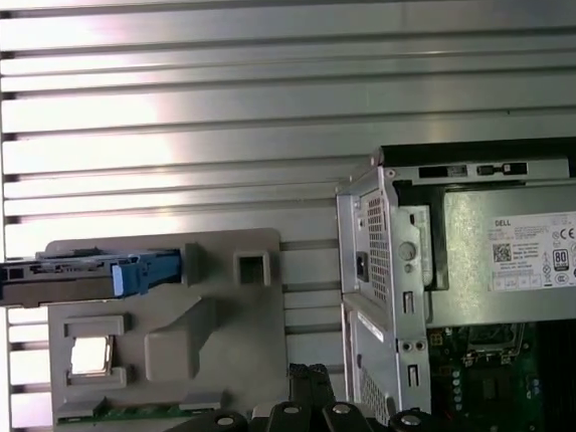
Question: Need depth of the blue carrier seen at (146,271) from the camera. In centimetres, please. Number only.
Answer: 24.4

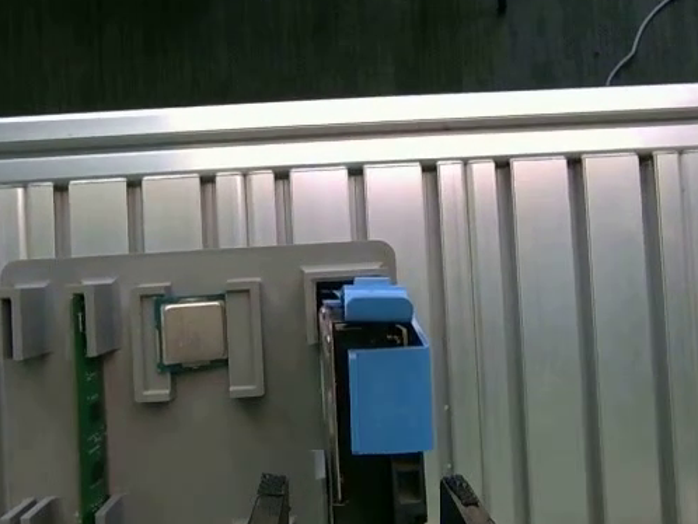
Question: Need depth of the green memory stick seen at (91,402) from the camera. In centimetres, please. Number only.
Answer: 26.5

